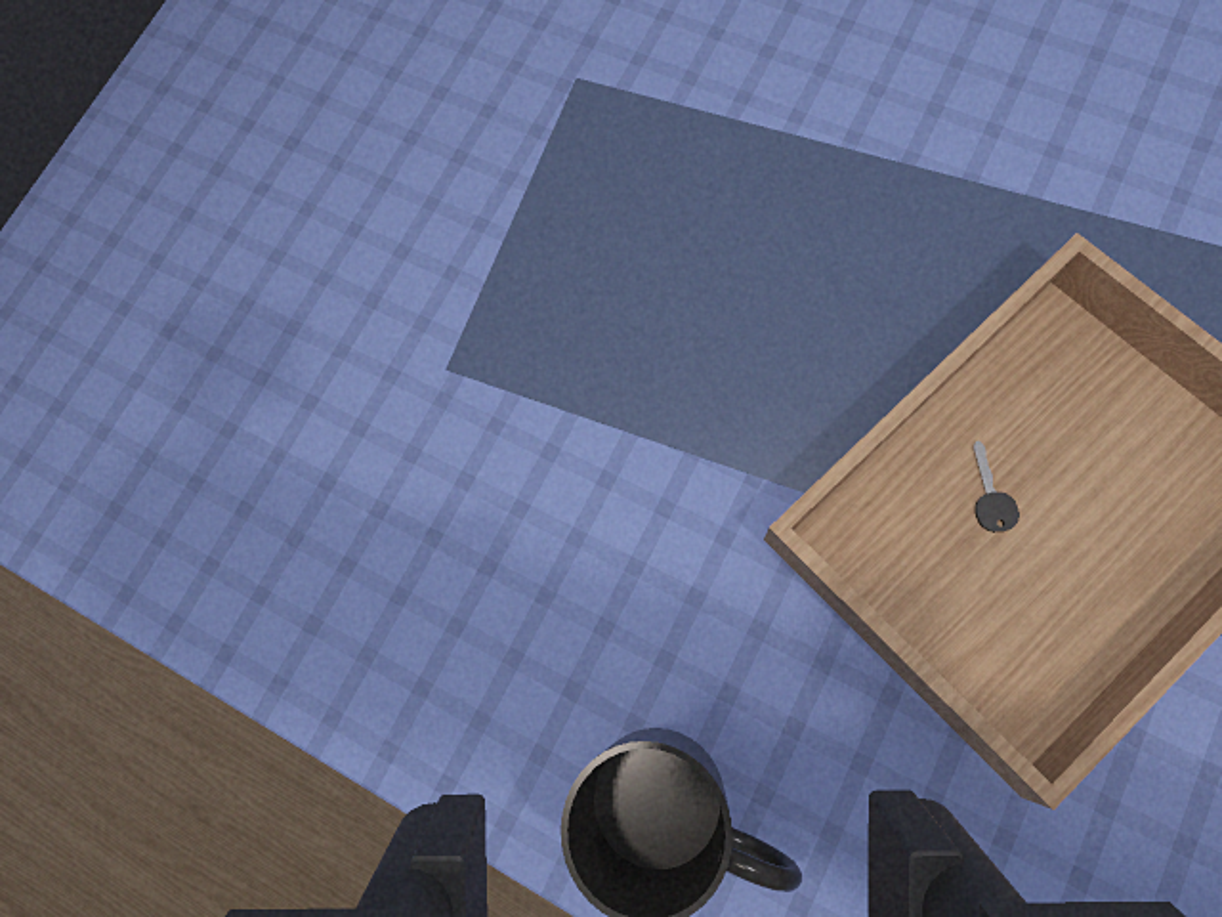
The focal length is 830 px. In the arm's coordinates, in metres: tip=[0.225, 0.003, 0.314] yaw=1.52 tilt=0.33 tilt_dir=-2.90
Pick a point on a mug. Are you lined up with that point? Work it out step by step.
Mug: at (659, 831)
Going straight down, the gripper lands at: (692, 734)
Offset right in the image ≈ -0.019 m
Offset up in the image ≈ -0.048 m
Image right, in the arm's axes = (cos(yaw), sin(yaw)) = (cos(1.52), sin(1.52)) = (0.051, 0.999)
Image up, in the arm's axes = (-sin(yaw), cos(yaw)) = (-0.999, 0.051)
Move = offset right · image right + offset up · image up = -0.019 · (0.051, 0.999) + (-0.048) · (-0.999, 0.051) = (0.047, -0.021) m
Goal = tip + move = (0.225, 0.003) + (0.047, -0.021) = (0.272, -0.018) m
Length of the move = √(0.047² + (-0.021)²) = 0.051 m
Lined up (within 0.02 m)? 0.051 ≥ 0.02, so no
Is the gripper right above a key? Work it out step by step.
Key: at (993, 499)
Going straight down, the gripper lands at: (692, 734)
Offset right in the image ≈ 0.170 m
Offset up in the image ≈ 0.125 m
Image right, in the arm's axes = (cos(yaw), sin(yaw)) = (cos(1.52), sin(1.52)) = (0.051, 0.999)
Image up, in the arm's axes = (-sin(yaw), cos(yaw)) = (-0.999, 0.051)
Move = offset right · image right + offset up · image up = 0.170 · (0.051, 0.999) + 0.125 · (-0.999, 0.051) = (-0.116, 0.176) m
Goal = tip + move = (0.225, 0.003) + (-0.116, 0.176) = (0.109, 0.179) m
Length of the move = √((-0.116)² + 0.176²) = 0.211 m
Lined up (within 0.02 m)? 0.211 ≥ 0.02, so no
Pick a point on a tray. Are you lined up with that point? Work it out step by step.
Tray: at (1085, 537)
Going straight down, the gripper lands at: (692, 734)
Offset right in the image ≈ 0.217 m
Offset up in the image ≈ 0.102 m
Image right, in the arm's axes = (cos(yaw), sin(yaw)) = (cos(1.52), sin(1.52)) = (0.051, 0.999)
Image up, in the arm's axes = (-sin(yaw), cos(yaw)) = (-0.999, 0.051)
Move = offset right · image right + offset up · image up = 0.217 · (0.051, 0.999) + 0.102 · (-0.999, 0.051) = (-0.091, 0.222) m
Goal = tip + move = (0.225, 0.003) + (-0.091, 0.222) = (0.134, 0.225) m
Length of the move = √((-0.091)² + 0.222²) = 0.240 m
Lined up (within 0.02 m)? 0.240 ≥ 0.02, so no
